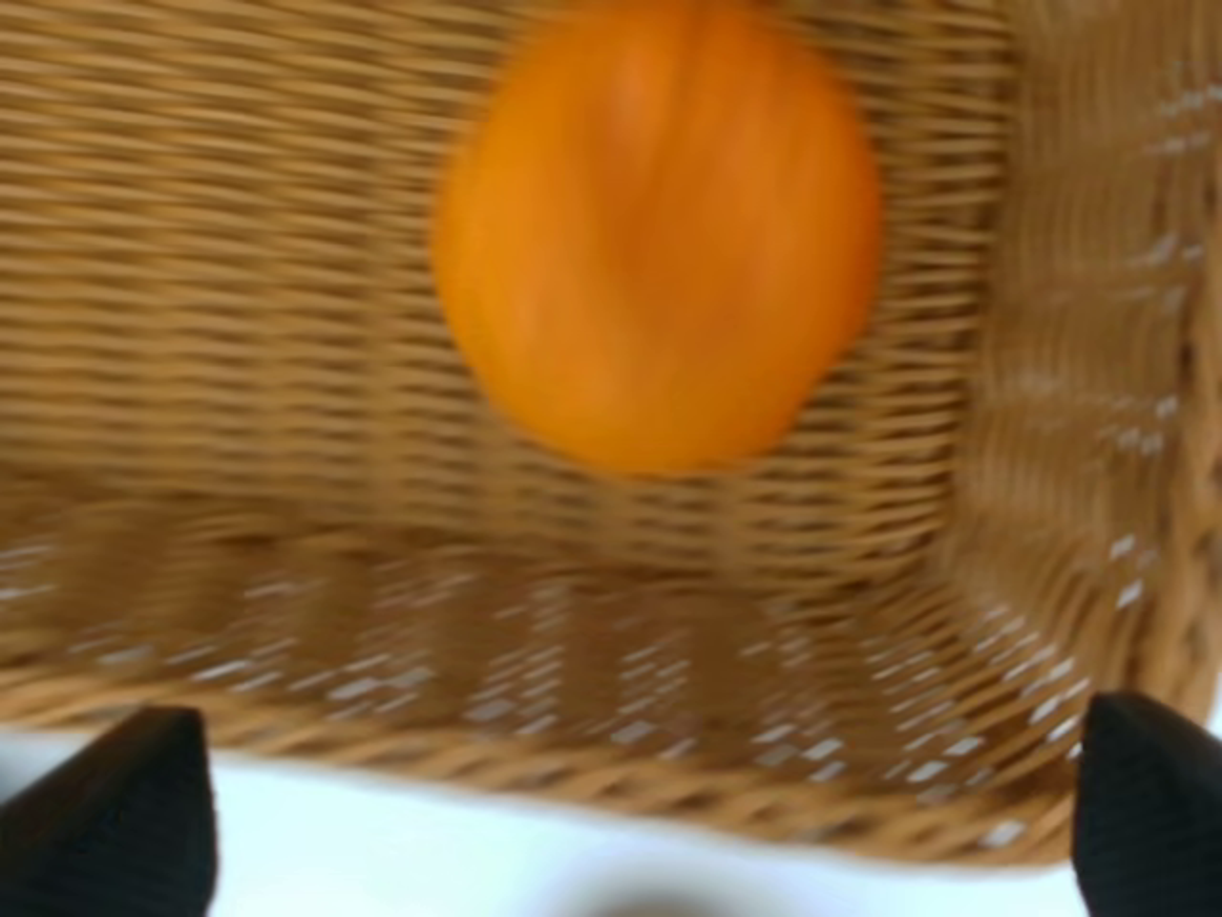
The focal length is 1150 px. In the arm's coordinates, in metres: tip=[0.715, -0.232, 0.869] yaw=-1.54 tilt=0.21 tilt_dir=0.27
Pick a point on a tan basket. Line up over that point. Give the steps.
Tan basket: at (273, 524)
Going straight down, the gripper lands at: (657, 502)
Gap right in the image ~ -0.081 m
Gap up in the image ~ -0.006 m
Image right, in the arm's axes = (cos(yaw), sin(yaw)) = (cos(-1.54), sin(-1.54)) = (0.031, -1.000)
Image up, in the arm's axes = (-sin(yaw), cos(yaw)) = (1.000, 0.031)
Move = gap right * image right + gap up * image up = -0.081 * (0.031, -1.000) + (-0.006) * (1.000, 0.031) = (-0.009, 0.081) m
Target = tip + move = (0.715, -0.232) + (-0.009, 0.081) = (0.706, -0.151) m
Length of the move = sqrt((-0.009)**2 + 0.081**2) = 0.081 m
Lined up already (within 0.02 m)? 0.081 >= 0.02, so no
